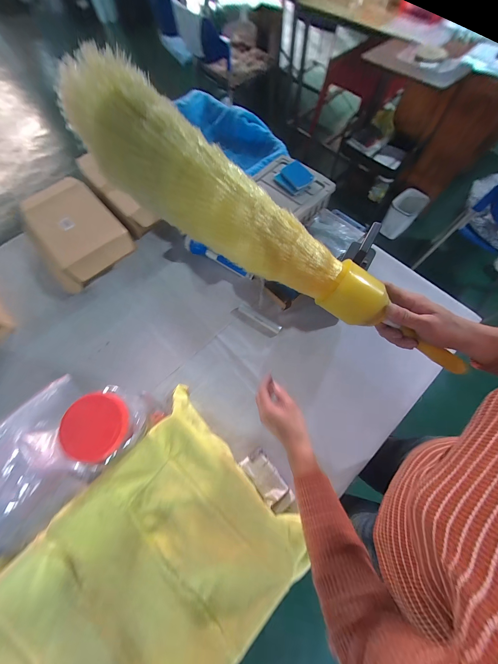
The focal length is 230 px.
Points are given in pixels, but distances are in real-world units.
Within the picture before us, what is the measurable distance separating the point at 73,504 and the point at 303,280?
559 millimetres

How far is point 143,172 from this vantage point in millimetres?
242

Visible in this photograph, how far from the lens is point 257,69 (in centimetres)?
182.3

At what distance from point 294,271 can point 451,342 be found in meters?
0.218

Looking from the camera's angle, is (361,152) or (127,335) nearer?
(127,335)

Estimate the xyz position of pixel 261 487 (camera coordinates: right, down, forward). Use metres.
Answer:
(0.027, 0.333, 0.491)

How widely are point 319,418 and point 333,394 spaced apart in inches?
2.78

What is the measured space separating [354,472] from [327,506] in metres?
0.241

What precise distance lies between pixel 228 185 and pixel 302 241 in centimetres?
10.1

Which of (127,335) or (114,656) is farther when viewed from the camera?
(127,335)

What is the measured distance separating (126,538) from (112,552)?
3.1cm

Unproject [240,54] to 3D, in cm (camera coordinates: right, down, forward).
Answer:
(-5.8, -199.3, 164.7)

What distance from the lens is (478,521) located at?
15.9cm

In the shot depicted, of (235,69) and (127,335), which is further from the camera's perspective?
(235,69)

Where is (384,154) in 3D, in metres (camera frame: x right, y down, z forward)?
(0.985, -1.293, 1.671)

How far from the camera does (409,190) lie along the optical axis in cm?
174.1

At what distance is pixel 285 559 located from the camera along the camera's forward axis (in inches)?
14.59

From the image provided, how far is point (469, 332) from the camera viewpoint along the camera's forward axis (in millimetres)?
272

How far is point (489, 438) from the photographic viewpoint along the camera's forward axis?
0.205 m

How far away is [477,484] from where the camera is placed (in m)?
0.179

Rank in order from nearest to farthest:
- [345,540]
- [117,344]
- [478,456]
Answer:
[478,456] < [345,540] < [117,344]

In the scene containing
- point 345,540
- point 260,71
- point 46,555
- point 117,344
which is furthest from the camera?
point 260,71

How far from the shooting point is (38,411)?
0.555 m
